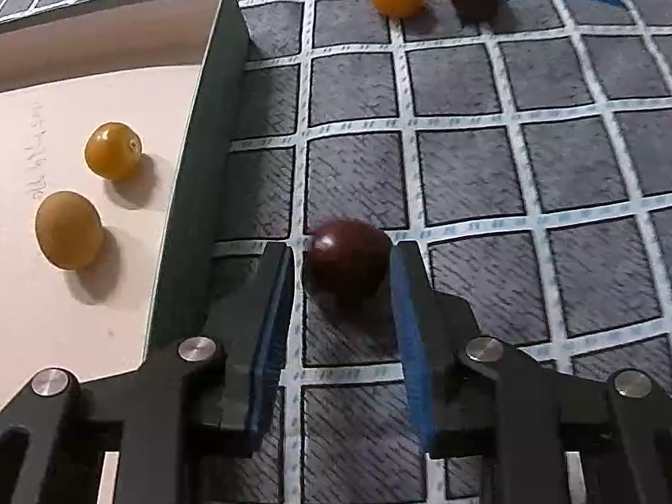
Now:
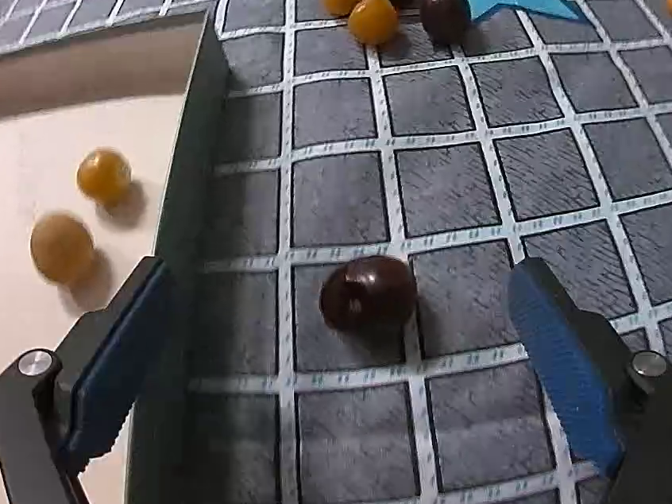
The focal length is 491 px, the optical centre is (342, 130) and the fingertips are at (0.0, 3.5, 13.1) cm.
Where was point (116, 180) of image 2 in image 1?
[125, 156]
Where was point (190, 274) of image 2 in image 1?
[203, 258]
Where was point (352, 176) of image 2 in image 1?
[370, 157]
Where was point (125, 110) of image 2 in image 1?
[138, 80]
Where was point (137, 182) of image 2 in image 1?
[147, 158]
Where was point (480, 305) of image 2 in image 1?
[502, 301]
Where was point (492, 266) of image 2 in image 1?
[516, 260]
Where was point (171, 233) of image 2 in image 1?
[184, 214]
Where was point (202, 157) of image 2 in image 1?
[217, 132]
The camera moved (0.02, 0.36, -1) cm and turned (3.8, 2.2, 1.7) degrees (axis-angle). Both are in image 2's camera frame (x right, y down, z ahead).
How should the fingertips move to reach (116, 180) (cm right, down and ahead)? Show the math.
Match in image 1: (125, 156)
Lens distortion: too large to triangulate
Depth: about 17.2 cm
Right of the camera: about -8.6 cm
Down from the camera: about 1.9 cm
Offset = (right, down, depth) - fingertips = (-8.6, 1.9, 17.2) - (0.0, 3.5, 13.1) = (-8.6, -1.6, 4.1) cm
If I closed now, would that point be between the fingertips? no
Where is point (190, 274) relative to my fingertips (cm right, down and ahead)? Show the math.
Match in image 1: (203, 258)
Lens distortion: too large to triangulate
Depth: about 15.5 cm
Right of the camera: about -5.1 cm
Down from the camera: about 4.9 cm
Offset = (right, down, depth) - fingertips = (-5.1, 4.9, 15.5) - (0.0, 3.5, 13.1) = (-5.1, 1.4, 2.4) cm
If I closed now, would that point be between the fingertips? no
